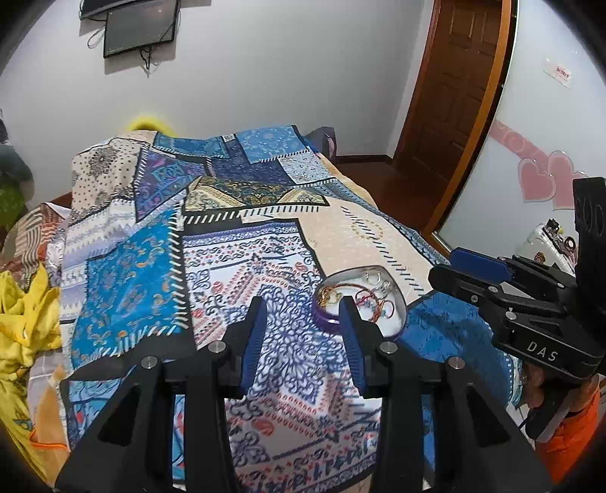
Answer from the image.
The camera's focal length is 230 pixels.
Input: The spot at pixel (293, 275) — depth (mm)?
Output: I'd say 283 millimetres.
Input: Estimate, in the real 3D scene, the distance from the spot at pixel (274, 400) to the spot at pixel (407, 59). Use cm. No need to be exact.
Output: I get 231 centimetres.
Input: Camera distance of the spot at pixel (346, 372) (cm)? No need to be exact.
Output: Approximately 20 centimetres.
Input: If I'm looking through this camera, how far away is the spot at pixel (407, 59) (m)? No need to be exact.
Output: That's 1.39 metres.
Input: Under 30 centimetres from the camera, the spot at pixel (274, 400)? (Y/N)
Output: Y
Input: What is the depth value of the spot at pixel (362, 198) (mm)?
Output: It's 574 millimetres away.
